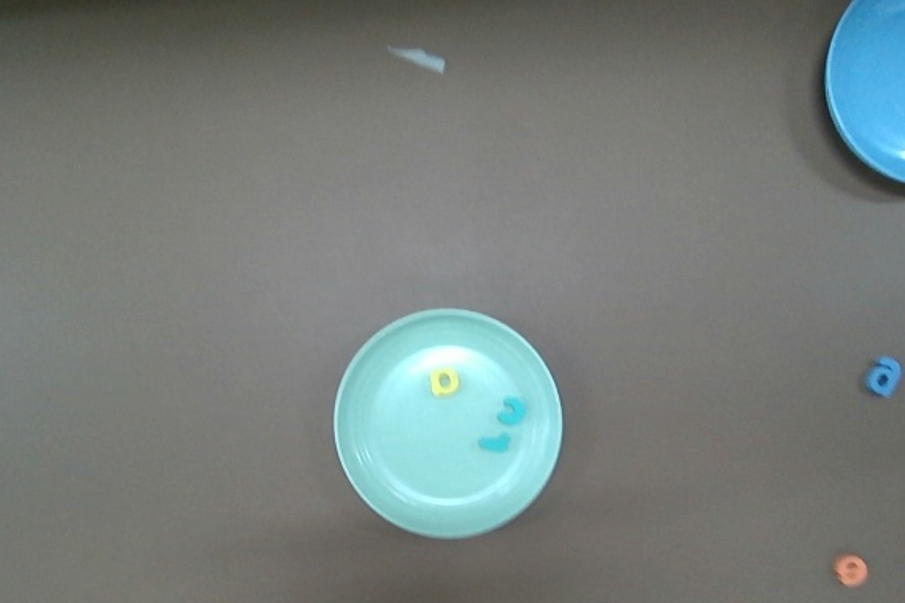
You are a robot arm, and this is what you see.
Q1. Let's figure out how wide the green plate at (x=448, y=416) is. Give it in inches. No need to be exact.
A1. 8

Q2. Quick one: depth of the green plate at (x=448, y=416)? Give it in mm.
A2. 552

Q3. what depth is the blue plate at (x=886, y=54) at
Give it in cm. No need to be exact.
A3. 54

